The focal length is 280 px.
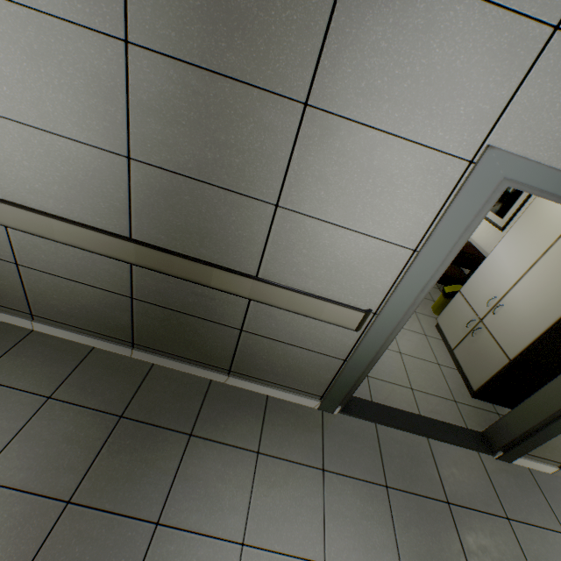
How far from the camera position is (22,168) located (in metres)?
1.58

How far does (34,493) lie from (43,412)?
1.59 ft

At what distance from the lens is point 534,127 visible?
1213 mm

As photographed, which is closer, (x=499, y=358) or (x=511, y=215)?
(x=499, y=358)

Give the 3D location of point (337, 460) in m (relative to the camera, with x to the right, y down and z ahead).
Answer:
(0.44, 1.38, 2.15)

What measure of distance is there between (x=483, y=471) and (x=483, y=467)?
0.12ft

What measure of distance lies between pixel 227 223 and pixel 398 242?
972mm

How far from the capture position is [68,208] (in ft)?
5.50

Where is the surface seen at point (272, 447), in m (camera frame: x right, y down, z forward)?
(-0.06, 1.24, 2.09)

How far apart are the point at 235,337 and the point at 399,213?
140cm

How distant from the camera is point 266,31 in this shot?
114 cm

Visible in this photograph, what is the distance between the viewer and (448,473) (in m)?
2.31

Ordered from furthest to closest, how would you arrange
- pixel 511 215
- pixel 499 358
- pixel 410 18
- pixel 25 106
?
1. pixel 511 215
2. pixel 499 358
3. pixel 25 106
4. pixel 410 18

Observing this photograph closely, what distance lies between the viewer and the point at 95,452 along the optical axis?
1.76 meters

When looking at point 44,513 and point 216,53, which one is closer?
point 216,53

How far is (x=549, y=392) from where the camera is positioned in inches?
88.5

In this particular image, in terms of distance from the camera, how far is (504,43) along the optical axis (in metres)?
1.08

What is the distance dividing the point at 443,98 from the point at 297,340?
160cm

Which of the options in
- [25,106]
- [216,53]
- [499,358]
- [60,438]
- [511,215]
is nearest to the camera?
[216,53]

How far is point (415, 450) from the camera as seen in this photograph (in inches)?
94.3

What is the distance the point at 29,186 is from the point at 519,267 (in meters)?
4.20

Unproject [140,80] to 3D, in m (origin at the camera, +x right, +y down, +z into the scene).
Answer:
(-0.64, -0.91, 1.28)

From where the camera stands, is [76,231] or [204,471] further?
[204,471]
